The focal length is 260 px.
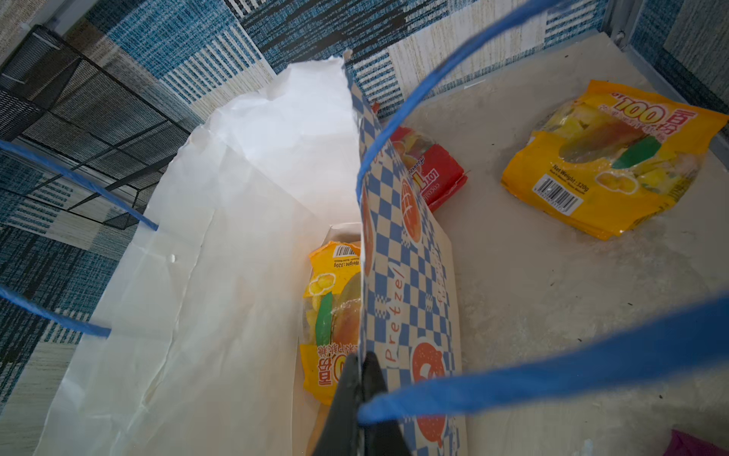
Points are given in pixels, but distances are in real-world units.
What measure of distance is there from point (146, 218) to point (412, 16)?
1.533 feet

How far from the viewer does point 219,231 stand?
0.874ft

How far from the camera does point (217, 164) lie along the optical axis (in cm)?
25.1

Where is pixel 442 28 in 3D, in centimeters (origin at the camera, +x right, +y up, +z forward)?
(14.1, 31.6, 44.0)

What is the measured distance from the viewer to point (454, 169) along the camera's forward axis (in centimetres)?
37.3

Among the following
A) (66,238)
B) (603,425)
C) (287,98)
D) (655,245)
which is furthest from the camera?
(66,238)

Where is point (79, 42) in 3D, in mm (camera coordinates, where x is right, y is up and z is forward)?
(-480, 292, 438)

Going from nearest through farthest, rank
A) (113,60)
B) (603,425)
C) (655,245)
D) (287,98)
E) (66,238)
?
1. (287,98)
2. (603,425)
3. (655,245)
4. (113,60)
5. (66,238)

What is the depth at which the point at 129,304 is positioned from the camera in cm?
21.1

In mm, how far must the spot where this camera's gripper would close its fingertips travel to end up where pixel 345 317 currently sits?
195

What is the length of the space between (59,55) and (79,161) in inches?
14.53

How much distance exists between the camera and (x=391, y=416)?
0.216 feet

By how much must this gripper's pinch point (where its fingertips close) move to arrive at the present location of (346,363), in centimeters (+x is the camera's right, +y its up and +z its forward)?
(-0.4, 0.7, -0.7)

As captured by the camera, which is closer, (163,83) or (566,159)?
(566,159)

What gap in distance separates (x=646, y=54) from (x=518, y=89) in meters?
0.188

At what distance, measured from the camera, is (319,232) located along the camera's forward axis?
1.218 ft

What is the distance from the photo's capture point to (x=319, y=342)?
290 mm

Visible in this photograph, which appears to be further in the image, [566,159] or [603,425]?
[566,159]

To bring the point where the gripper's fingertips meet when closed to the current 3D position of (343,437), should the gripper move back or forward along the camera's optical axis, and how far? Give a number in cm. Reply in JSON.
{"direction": "back", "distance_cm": 3.4}

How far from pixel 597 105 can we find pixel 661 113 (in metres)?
0.058

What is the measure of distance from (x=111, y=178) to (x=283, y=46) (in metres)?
0.636

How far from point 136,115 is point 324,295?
606mm

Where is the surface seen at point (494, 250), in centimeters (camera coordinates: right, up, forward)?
(17.6, -3.1, 33.7)

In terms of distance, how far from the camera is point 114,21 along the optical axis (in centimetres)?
42.0

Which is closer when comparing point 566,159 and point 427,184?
point 566,159

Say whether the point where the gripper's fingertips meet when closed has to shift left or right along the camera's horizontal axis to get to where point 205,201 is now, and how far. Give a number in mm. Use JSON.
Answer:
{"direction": "left", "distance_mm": 152}

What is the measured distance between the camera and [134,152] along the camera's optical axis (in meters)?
0.644
